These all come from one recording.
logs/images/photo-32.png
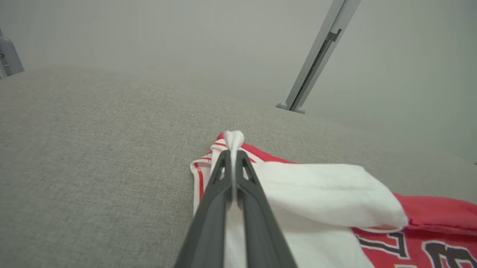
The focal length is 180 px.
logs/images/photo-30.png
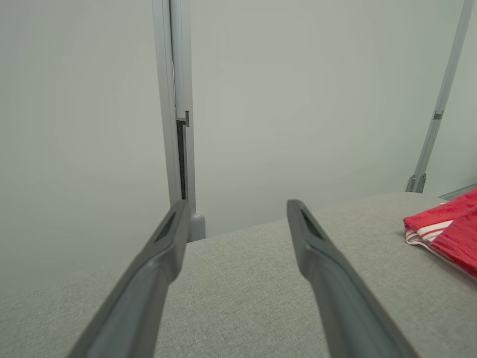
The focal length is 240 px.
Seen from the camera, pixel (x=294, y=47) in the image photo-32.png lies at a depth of 56.2 centimeters.
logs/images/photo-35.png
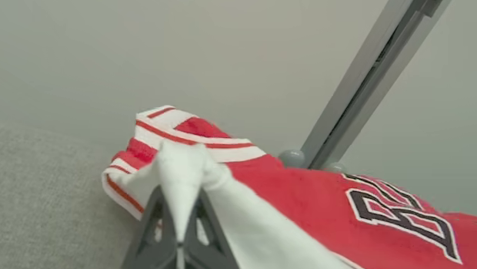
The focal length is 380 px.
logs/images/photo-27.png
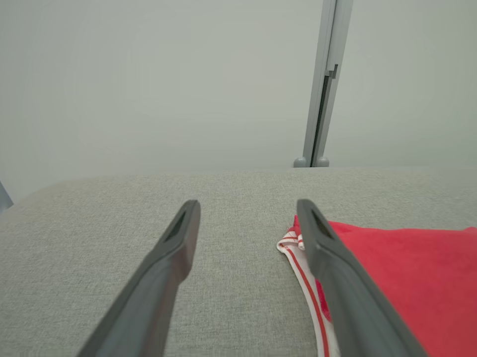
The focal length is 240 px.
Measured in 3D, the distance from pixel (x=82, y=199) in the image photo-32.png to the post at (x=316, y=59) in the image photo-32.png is 67.3 centimeters.
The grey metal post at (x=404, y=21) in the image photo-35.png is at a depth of 52.2 centimeters.
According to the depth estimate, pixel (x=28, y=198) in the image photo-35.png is 17.3 centimeters from the camera.
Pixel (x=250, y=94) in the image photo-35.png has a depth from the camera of 55.4 centimeters.
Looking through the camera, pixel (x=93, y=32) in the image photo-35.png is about 48.7 centimeters away.
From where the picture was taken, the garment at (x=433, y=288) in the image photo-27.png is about 16.0 centimeters away.
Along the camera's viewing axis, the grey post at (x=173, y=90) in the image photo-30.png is 54.0 centimeters out.
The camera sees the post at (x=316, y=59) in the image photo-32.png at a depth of 59.4 centimeters.
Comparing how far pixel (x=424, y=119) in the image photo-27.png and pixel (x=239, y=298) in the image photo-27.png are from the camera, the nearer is pixel (x=239, y=298) in the image photo-27.png.
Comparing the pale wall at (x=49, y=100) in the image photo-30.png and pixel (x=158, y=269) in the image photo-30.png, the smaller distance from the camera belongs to pixel (x=158, y=269) in the image photo-30.png.
